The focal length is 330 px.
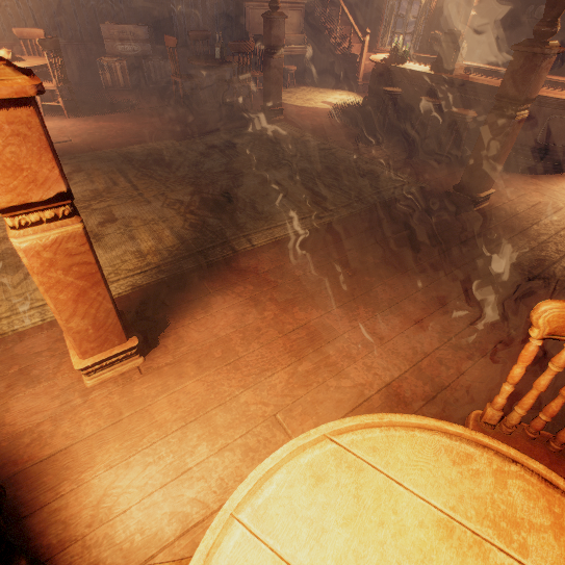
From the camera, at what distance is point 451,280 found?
10.3ft

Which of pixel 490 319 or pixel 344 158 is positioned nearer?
pixel 490 319

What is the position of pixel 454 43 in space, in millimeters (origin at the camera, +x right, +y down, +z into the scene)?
(2985, -4153, 6021)

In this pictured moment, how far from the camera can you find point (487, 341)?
2.58 metres

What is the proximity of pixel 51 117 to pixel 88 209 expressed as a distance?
4.23 metres

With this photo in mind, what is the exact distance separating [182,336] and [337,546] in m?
1.84

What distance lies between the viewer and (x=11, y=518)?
1.54 metres

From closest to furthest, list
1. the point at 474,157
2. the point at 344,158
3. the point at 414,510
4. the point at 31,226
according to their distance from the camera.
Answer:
the point at 414,510 < the point at 31,226 < the point at 474,157 < the point at 344,158

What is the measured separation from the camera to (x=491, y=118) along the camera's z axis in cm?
379

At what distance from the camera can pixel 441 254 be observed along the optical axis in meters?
3.48

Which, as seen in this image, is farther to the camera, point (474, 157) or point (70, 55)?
point (70, 55)

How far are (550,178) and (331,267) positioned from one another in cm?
442

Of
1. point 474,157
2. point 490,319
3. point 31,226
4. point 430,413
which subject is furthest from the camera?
point 474,157

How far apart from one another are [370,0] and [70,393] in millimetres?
12115

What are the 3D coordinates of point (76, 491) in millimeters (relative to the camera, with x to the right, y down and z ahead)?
(-1050, 1068, 1639)

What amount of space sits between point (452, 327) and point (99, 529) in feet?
8.65

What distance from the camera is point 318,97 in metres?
8.71

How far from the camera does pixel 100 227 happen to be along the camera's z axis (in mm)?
3489

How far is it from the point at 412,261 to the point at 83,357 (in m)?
2.93

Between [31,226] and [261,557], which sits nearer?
[261,557]

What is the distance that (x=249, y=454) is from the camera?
6.00ft

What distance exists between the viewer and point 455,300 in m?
2.93

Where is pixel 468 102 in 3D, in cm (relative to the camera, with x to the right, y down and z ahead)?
(321, -309, 593)
